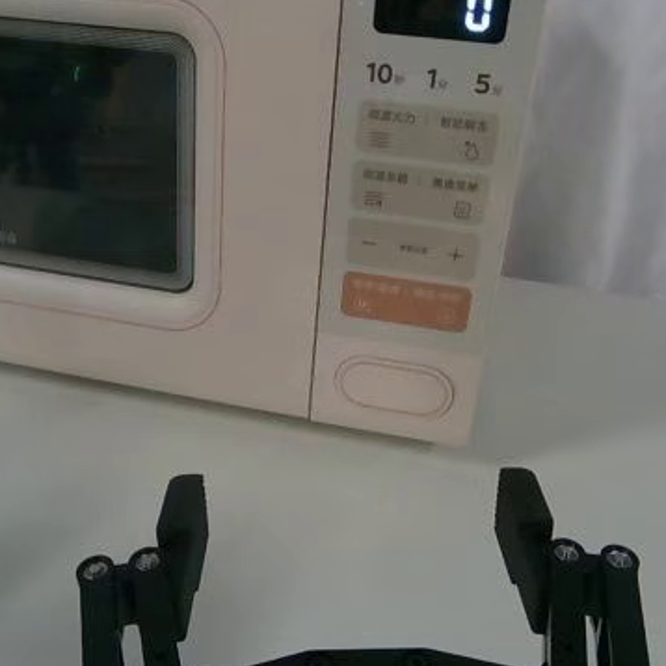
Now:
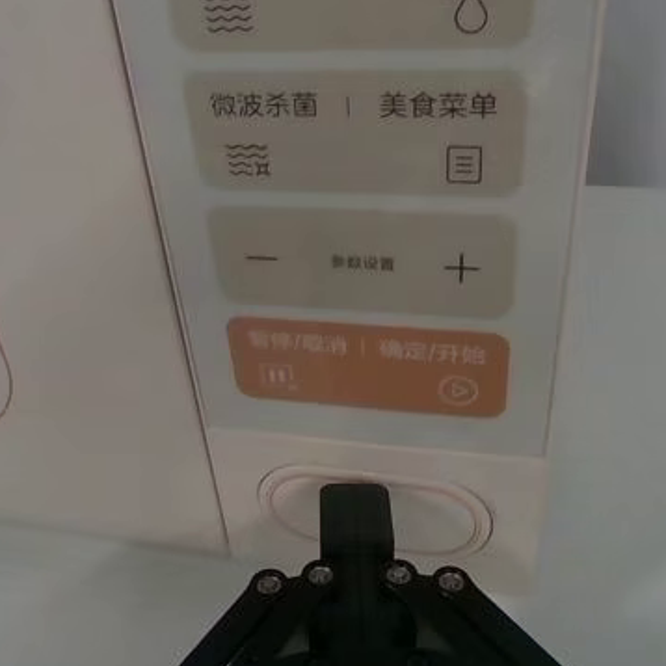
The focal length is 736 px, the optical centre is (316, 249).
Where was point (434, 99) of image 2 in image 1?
[454, 182]
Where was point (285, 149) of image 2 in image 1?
[390, 195]
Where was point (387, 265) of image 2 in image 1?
[424, 251]
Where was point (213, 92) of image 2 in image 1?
[365, 168]
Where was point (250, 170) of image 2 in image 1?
[373, 202]
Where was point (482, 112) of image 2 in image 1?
[472, 190]
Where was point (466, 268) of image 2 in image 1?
[457, 255]
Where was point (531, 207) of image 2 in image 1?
[486, 230]
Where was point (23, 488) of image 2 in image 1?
[195, 372]
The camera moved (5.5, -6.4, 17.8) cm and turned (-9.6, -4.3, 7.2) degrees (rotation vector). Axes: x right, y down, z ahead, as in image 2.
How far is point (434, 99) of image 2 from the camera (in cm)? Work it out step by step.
Same point in image 1: (454, 182)
Lens distortion: small
With the camera's turn undone = (454, 182) rotated by (9.6, 4.3, -7.2) degrees = (500, 31)
Shift in y = 31 - 99 = -68 px
Pixels from centre = 31 - 249 = -218 px
Depth = (focal length * move down - pixels from centre * move ahead) / shift = (736 * (-6.4) - (-218) * 17.8) / (-68) = (-4710.4 - (-3880.4)) / (-68) = -830 / (-68) = 12.2 cm
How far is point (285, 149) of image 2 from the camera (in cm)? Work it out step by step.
Same point in image 1: (390, 195)
Lens distortion: small
With the camera's turn undone = (390, 195) rotated by (9.6, 4.3, -7.2) degrees = (434, 54)
Shift in x = 434 - 285 = 149 px
Pixels from centre = 434 - 316 = 118 px
Depth = (focal length * move right - pixels from centre * move ahead) / shift = (736 * 5.5 - 118 * 17.8) / 149 = (4048 - 2100.4) / 149 = 1947.6 / 149 = 13.1 cm
